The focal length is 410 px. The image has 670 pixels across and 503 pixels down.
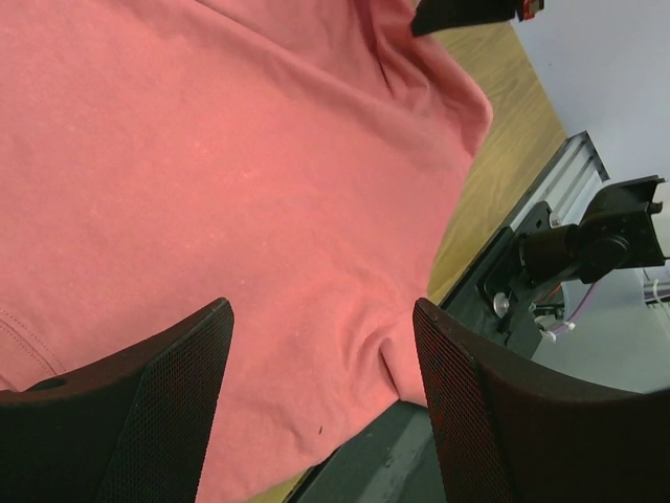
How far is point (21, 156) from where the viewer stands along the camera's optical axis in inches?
8.88

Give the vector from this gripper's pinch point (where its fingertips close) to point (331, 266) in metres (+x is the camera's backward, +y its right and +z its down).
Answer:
(-0.181, 0.001, -0.011)

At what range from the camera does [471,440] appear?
0.289 feet

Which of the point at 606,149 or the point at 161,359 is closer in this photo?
the point at 161,359

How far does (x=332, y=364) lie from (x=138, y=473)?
233mm

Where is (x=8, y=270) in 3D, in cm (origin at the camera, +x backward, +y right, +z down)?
(-21.3, -17.3, 0.8)

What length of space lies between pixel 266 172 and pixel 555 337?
0.41 metres

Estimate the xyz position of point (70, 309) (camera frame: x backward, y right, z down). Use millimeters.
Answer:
(-225, -148, 29)

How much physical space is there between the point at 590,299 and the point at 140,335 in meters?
0.58

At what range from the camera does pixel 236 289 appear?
11.11 inches

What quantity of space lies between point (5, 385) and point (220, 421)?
11.4 centimetres

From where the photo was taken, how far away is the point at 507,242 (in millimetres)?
477

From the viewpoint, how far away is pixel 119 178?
0.25 metres

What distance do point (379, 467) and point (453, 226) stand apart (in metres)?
0.24

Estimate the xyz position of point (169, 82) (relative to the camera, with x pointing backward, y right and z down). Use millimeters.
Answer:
(-283, -117, -121)

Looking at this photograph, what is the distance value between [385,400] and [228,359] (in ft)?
0.44

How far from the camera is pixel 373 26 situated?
0.41 meters

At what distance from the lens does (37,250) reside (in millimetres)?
222

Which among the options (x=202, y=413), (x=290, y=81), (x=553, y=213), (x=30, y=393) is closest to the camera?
(x=30, y=393)

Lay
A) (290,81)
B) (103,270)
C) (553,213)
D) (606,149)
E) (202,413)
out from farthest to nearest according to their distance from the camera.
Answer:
1. (606,149)
2. (553,213)
3. (290,81)
4. (103,270)
5. (202,413)

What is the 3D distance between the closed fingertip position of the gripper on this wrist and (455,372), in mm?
62

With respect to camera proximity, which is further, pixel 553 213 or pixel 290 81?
pixel 553 213

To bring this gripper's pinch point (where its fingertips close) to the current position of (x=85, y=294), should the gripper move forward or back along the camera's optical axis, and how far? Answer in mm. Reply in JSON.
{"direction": "forward", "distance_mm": 81}

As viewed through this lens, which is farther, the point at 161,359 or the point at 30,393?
the point at 161,359

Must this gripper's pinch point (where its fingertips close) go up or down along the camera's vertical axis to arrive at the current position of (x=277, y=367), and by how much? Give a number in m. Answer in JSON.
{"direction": "down", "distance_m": 0.058}

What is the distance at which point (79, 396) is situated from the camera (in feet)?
0.21

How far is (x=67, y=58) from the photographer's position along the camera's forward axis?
24.8 centimetres
